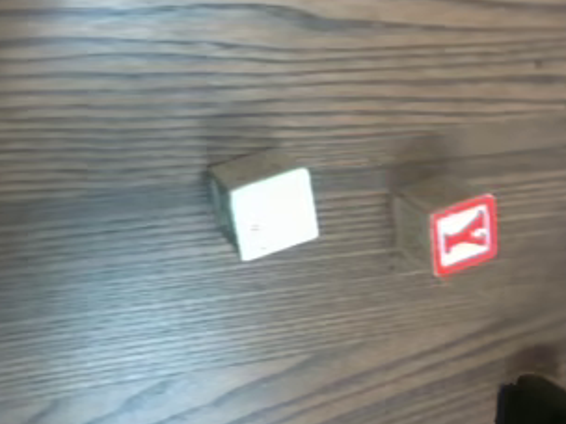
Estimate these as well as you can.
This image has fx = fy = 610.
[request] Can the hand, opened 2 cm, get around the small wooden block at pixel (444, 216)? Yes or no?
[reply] No.
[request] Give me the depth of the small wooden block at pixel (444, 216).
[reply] It's 24.0 cm away.
